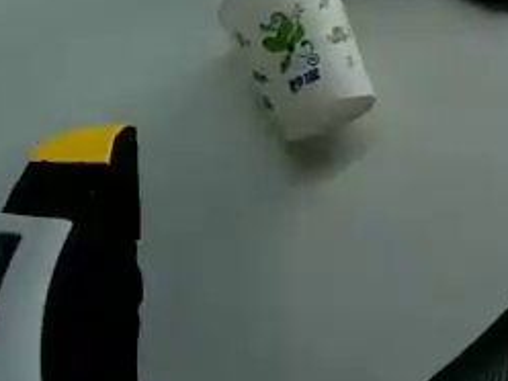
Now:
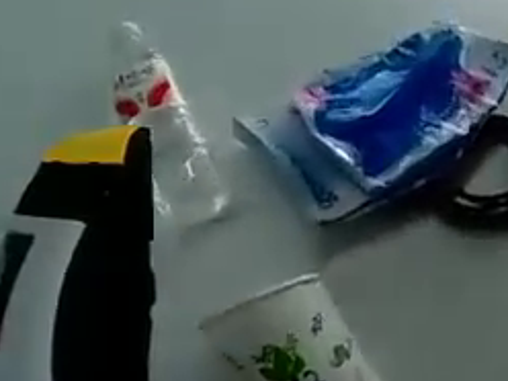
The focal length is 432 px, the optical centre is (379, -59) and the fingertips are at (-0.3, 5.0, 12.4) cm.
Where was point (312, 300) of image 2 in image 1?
out of view
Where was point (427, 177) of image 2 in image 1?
out of view
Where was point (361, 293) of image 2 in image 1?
[368, 25]
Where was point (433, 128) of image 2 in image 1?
out of view
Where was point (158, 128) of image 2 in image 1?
out of view
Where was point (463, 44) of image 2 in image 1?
out of view
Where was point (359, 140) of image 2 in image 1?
out of view
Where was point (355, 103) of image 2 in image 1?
out of view
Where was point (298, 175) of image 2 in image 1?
out of view
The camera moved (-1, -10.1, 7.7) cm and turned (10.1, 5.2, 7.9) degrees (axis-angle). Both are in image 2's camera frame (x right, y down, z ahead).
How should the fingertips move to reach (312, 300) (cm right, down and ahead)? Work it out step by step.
In image 1: out of view, so can't triangulate
Depth by eye ≈ 15.2 cm
Right of the camera ≈ -3.2 cm
Down from the camera ≈ 17.2 cm
Offset = (right, down, depth) - fingertips = (-3.2, 17.2, 15.2) - (-0.3, 5.0, 12.4) = (-2.9, 12.2, 2.8) cm
If I closed now, would that point be between the fingertips? no
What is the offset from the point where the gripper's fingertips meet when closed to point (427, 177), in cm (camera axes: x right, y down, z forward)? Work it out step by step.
In image 1: out of view, so can't triangulate
Depth by eye ≈ 24.3 cm
Right of the camera ≈ 3.0 cm
Down from the camera ≈ 14.9 cm
Offset = (right, down, depth) - fingertips = (3.0, 14.9, 24.3) - (-0.3, 5.0, 12.4) = (3.3, 9.9, 11.9) cm
If I closed now, would that point be between the fingertips? no
